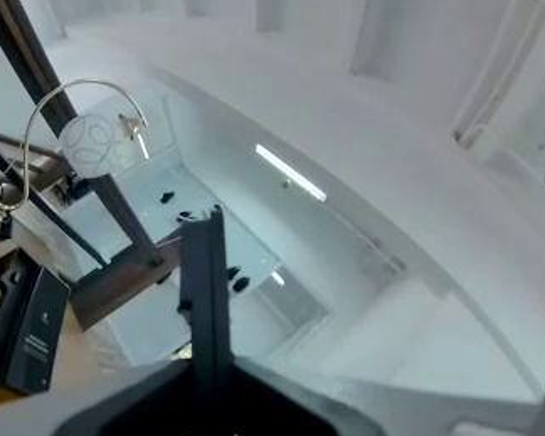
[request] If I'm looking through this camera, how far away is the spot at pixel (160,140)? Answer in meters.
[reply] The distance between the camera and the spot at pixel (160,140) comes out to 4.18 m.
[request] Estimate how far from the lens the spot at pixel (177,164) is. Answer in meters.
[reply] As far as I can tell, the spot at pixel (177,164) is 4.70 m from the camera.
[request] Depth of the spot at pixel (293,74) from the viewer? Answer in meters.
[reply] The estimated depth of the spot at pixel (293,74) from the camera is 2.65 m.
[request] Judge whether the spot at pixel (175,319) lies more than 2 m away from the camera. (yes/no)
[reply] yes
[request] How much more distant from the viewpoint is the spot at pixel (91,201) than the spot at pixel (116,140)? Answer in meters.
[reply] Compared with the spot at pixel (116,140), the spot at pixel (91,201) is farther from the lens by 3.45 m.
[request] Work out how far the spot at pixel (49,233) is from the camera's viewpoint. Answer in meters.
[reply] Measured from the camera, the spot at pixel (49,233) is 2.82 m away.
